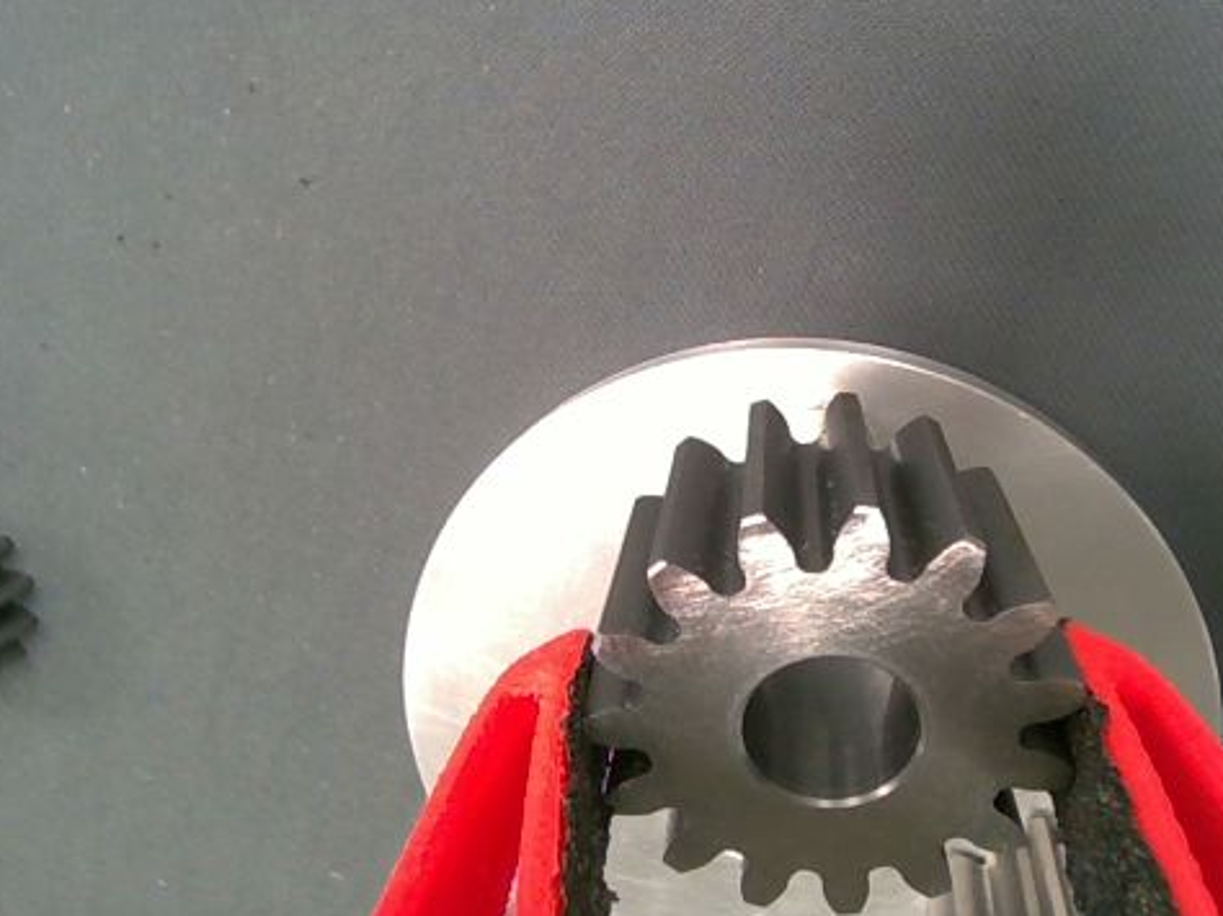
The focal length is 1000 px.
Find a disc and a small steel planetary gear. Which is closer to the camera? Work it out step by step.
Disc: pixel (514, 574), depth: about 16.3 cm
Small steel planetary gear: pixel (883, 617), depth: about 7.7 cm
Comparison: 7.7 < 16.3
Closer to the camera: small steel planetary gear
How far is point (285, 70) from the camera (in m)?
0.148
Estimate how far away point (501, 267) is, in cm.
15.3
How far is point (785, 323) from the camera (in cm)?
15.0
